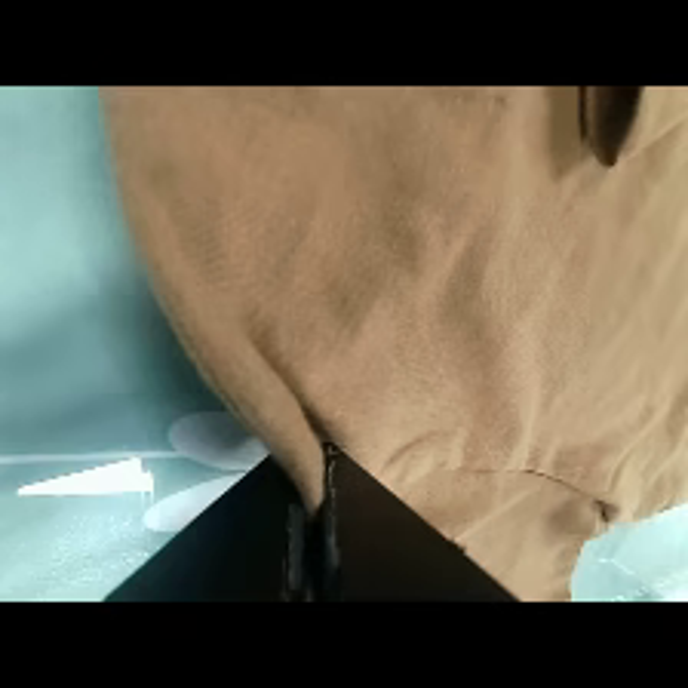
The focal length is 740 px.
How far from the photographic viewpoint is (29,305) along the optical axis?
0.414 ft

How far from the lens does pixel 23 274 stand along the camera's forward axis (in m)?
0.12

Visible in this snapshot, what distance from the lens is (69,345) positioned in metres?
0.13

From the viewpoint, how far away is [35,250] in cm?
12.2

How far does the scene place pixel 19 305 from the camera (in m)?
0.12
